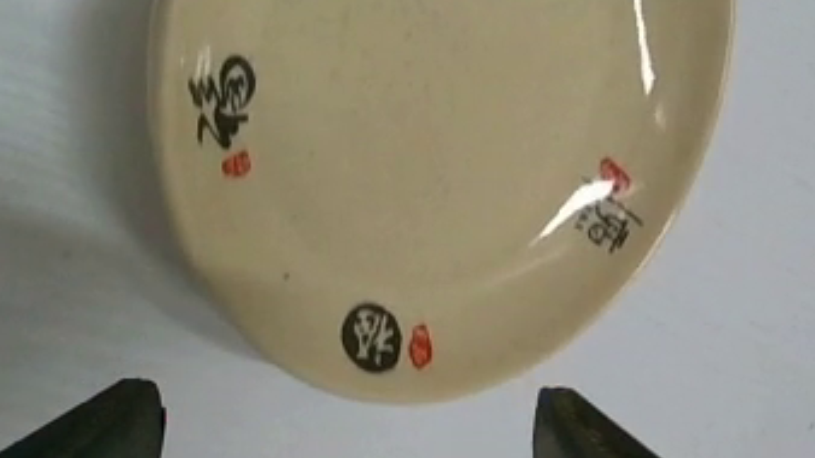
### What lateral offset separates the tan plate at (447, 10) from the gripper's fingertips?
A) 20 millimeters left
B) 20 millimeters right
B

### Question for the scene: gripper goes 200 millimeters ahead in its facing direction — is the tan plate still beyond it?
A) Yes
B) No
B

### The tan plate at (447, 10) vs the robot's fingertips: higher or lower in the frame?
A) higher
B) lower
A

